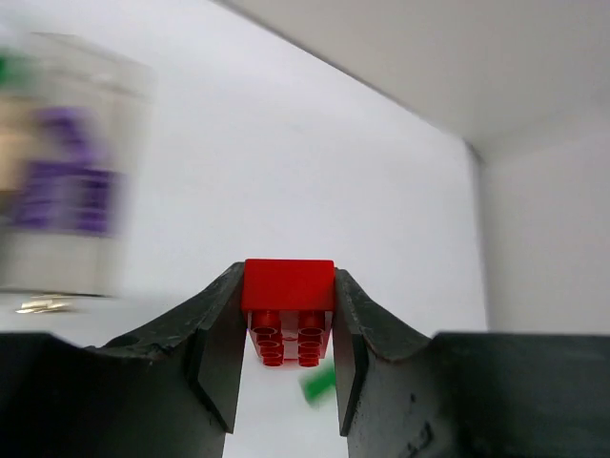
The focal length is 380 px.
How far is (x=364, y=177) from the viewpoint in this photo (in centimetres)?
64.9

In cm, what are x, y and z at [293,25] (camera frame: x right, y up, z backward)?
(-1.8, 31.2, -56.0)

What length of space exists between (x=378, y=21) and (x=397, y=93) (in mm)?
197

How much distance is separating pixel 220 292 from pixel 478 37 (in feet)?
2.094

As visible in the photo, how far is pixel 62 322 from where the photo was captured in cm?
34.2

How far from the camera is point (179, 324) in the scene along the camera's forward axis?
8.5 centimetres

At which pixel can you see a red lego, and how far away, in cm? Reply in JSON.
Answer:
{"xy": [287, 284], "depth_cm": 12.6}

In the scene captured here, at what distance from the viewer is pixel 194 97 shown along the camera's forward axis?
0.474m

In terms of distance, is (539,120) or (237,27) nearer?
(237,27)

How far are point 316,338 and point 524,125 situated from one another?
0.885 metres

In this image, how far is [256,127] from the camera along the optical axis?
526 millimetres

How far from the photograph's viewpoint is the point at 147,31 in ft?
1.481

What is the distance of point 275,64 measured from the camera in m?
0.573

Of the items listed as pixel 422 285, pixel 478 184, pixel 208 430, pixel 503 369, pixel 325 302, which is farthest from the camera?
pixel 478 184

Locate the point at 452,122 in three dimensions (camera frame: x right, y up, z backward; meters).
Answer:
(0.327, 0.244, -0.827)

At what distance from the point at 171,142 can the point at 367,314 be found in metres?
0.410

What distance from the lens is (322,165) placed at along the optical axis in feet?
1.936

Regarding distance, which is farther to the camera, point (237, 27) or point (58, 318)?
point (237, 27)
